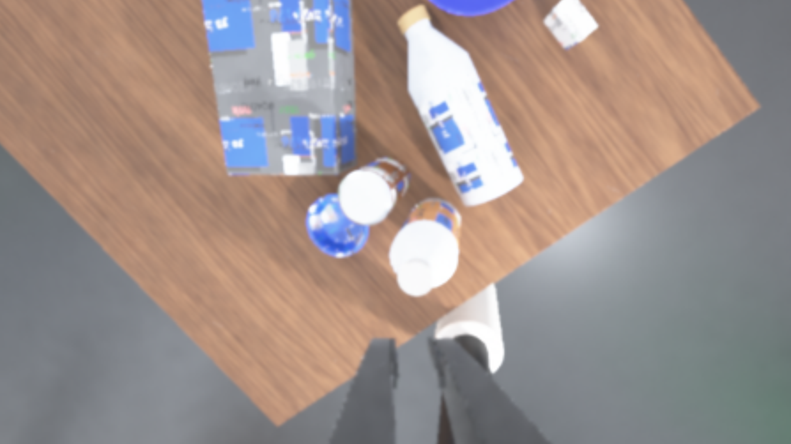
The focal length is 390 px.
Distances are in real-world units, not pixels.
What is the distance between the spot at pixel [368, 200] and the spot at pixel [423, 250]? 2.8 inches.
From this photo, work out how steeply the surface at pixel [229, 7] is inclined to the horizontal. 0 degrees.
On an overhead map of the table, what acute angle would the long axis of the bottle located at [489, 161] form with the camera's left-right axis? 62 degrees.
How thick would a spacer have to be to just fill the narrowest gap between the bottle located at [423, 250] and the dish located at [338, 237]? 1.9 inches.
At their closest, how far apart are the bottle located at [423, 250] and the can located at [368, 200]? 0.9 inches.
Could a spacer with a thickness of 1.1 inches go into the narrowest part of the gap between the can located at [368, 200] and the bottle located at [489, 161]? Yep.
